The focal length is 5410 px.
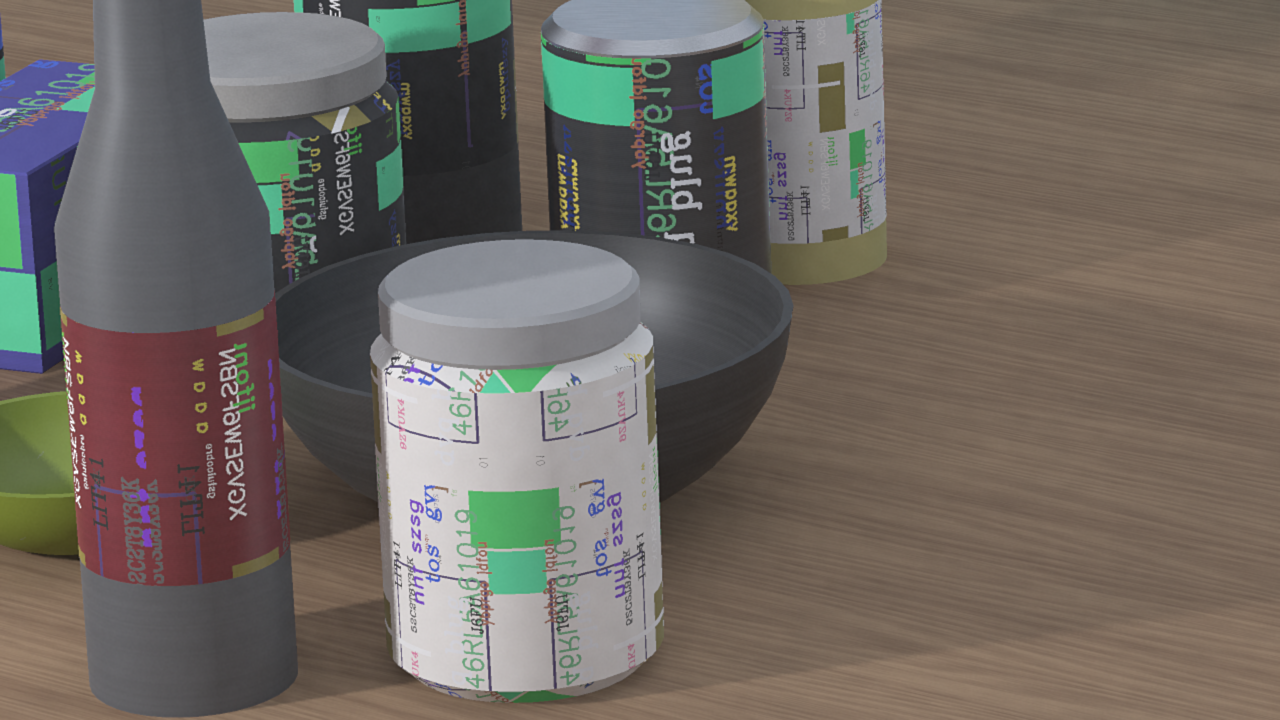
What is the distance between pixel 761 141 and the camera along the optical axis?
70.73 inches

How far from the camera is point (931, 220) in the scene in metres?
1.929

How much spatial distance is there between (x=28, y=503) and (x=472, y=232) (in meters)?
0.306

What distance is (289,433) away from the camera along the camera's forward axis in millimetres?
1745

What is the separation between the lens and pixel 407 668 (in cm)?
153.7

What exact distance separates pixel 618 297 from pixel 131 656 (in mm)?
172

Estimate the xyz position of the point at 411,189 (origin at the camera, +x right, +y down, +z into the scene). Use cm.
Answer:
(-7.9, -5.9, 187.1)

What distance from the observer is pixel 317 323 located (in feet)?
5.603

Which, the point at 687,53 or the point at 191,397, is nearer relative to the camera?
the point at 191,397

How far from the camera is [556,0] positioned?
222.3 cm

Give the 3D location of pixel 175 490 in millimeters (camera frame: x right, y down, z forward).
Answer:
(-129, 36, 1504)

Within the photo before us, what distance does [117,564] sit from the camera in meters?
1.517

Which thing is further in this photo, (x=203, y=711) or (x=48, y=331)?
(x=48, y=331)

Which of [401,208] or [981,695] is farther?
[401,208]

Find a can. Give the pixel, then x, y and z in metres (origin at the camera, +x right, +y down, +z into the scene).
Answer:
(659, 122), at (0.006, -0.078, 1.769)

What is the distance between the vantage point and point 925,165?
6.533 feet

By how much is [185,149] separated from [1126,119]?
633mm

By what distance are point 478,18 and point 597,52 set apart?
0.106 metres
